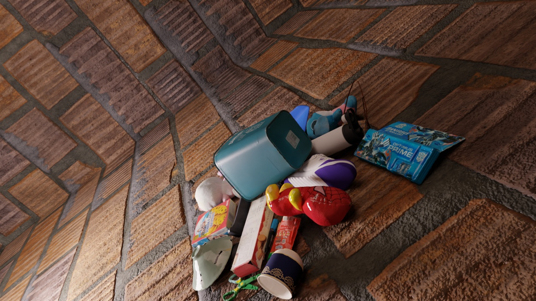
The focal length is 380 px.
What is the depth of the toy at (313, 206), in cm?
97.1
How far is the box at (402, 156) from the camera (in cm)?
98.8
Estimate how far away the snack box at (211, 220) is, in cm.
126.9
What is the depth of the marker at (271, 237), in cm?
105.3
